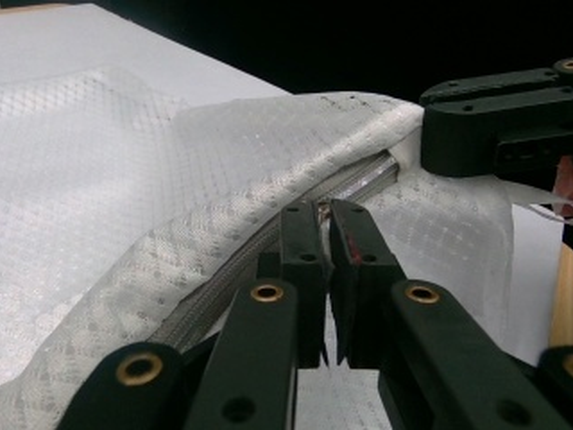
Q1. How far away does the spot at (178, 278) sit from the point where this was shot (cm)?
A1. around 10.1 centimeters

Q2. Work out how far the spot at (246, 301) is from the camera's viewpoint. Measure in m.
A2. around 0.068 meters

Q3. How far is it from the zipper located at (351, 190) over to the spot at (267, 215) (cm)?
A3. around 3.2 centimeters

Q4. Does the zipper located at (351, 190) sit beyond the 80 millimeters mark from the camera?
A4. yes

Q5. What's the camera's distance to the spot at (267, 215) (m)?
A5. around 0.111 meters

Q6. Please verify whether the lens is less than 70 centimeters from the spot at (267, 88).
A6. yes

